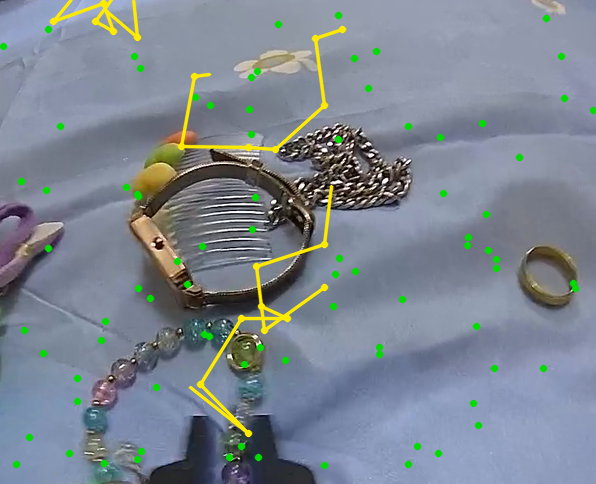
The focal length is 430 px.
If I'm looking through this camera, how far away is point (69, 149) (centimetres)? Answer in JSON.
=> {"estimate_cm": 21.7}
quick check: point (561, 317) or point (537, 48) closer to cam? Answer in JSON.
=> {"estimate": "point (561, 317)"}
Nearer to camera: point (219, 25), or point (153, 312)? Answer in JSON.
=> {"estimate": "point (153, 312)"}
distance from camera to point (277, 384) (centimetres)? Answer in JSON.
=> {"estimate_cm": 12.6}
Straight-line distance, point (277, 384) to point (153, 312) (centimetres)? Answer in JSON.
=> {"estimate_cm": 5.4}
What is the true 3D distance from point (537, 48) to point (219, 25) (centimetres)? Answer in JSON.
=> {"estimate_cm": 23.6}
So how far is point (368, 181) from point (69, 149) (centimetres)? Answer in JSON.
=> {"estimate_cm": 16.3}
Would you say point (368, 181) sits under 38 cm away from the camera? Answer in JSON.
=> {"estimate": true}
